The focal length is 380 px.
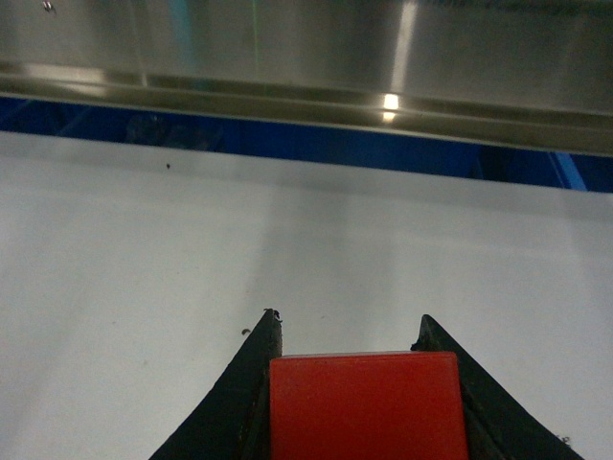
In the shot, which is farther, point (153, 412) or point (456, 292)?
point (456, 292)

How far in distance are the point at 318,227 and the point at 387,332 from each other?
0.113 m

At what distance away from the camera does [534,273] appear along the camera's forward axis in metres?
0.323

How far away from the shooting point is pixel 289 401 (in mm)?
69

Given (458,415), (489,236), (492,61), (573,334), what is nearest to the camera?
(458,415)

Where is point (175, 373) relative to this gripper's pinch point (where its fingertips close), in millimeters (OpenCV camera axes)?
(-108, 74, 173)

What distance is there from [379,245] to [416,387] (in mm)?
275

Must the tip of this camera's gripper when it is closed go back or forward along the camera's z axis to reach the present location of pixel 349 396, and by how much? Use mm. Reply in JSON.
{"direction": "back", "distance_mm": 34}

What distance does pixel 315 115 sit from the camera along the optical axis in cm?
30.6

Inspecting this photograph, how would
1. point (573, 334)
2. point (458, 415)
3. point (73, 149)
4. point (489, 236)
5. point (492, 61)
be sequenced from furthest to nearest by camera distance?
point (73, 149), point (489, 236), point (573, 334), point (492, 61), point (458, 415)

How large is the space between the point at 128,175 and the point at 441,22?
31.7 cm

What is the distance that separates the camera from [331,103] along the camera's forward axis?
0.296m

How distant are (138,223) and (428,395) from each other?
34.3 cm

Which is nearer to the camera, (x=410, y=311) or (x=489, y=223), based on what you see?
(x=410, y=311)

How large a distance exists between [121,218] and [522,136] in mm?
352

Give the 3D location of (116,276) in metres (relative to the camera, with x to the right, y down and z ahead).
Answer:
(-0.166, 0.032, 0.323)

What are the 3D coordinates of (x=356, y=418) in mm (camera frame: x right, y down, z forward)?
(7, 31, 66)

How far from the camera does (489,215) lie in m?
0.359

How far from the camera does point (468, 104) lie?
0.278m

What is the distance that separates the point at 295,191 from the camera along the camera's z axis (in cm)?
37.6

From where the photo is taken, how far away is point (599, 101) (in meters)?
0.262

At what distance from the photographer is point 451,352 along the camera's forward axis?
0.244ft

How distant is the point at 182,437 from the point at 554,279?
0.341 meters

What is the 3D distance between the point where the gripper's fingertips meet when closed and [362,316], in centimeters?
20.5

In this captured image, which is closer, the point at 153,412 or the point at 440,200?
the point at 153,412

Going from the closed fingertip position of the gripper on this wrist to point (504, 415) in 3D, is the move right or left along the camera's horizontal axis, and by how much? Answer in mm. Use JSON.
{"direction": "right", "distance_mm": 25}

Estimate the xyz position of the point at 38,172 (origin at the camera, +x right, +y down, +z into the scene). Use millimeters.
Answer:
(-286, -69, 397)
